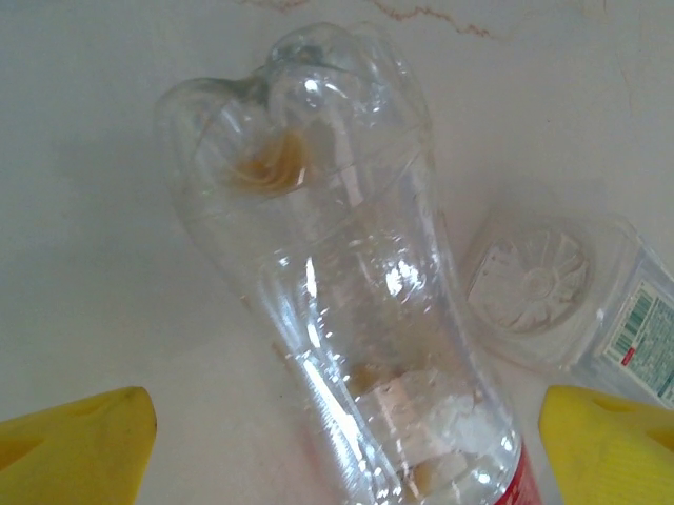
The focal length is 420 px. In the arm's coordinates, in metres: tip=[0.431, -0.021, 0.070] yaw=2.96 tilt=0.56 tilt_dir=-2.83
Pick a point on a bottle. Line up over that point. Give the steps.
Bottle: pixel (300, 162)
Where the gripper would land: (271, 333)
Gap right in the picture ~ 0.011 m
Gap up in the picture ~ 0.055 m
Picture right, in the arm's axes = (cos(yaw), sin(yaw)) = (cos(2.96), sin(2.96)) = (-0.984, 0.181)
Picture up, in the arm's axes = (-sin(yaw), cos(yaw)) = (-0.181, -0.984)
Move = gap right * picture right + gap up * picture up = 0.011 * (-0.984, 0.181) + 0.055 * (-0.181, -0.984) = (-0.021, -0.052) m
Goal = tip + move = (0.431, -0.021) + (-0.021, -0.052) = (0.410, -0.073) m
Length of the move = sqrt((-0.021)**2 + (-0.052)**2) = 0.056 m
Lined up already (within 0.02 m)? 0.056 >= 0.02, so no
